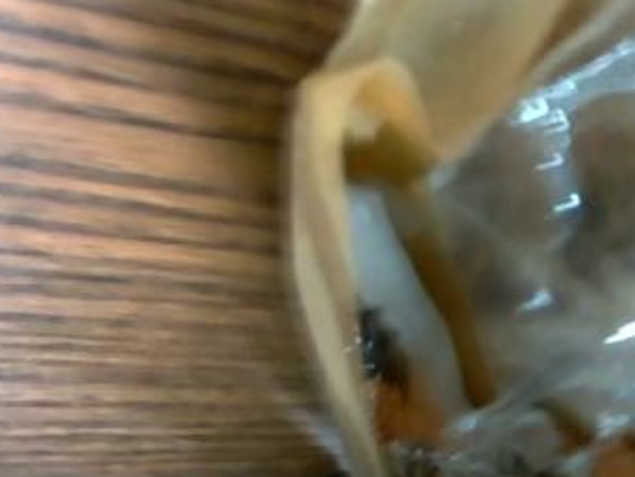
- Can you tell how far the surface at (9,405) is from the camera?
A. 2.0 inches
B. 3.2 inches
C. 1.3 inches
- B.
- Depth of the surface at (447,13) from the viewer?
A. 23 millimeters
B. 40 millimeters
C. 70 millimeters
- C.
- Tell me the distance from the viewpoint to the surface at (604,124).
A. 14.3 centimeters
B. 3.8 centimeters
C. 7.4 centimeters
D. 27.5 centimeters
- C.
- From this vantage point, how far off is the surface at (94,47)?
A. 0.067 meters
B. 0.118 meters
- A.
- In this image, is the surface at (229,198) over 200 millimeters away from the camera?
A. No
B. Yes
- A.
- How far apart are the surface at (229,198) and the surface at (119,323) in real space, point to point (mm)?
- 18 millimeters
